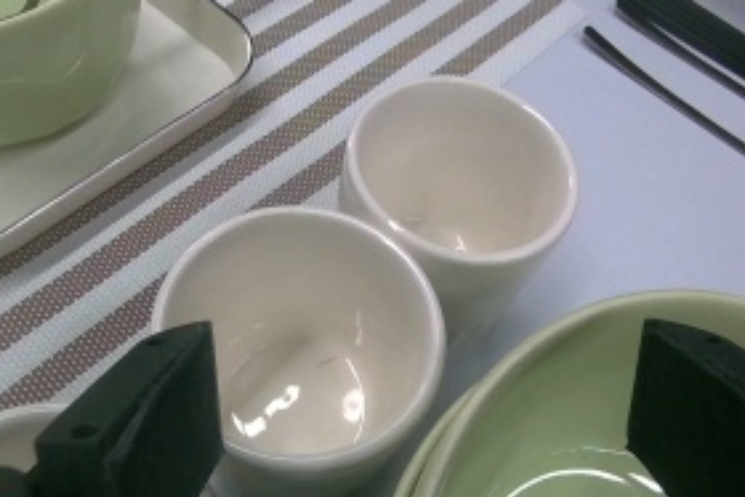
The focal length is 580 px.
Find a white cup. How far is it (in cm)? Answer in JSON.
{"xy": [458, 182], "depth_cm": 19.4}
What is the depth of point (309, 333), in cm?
18.2
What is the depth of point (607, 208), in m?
0.242
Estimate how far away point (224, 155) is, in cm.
22.5
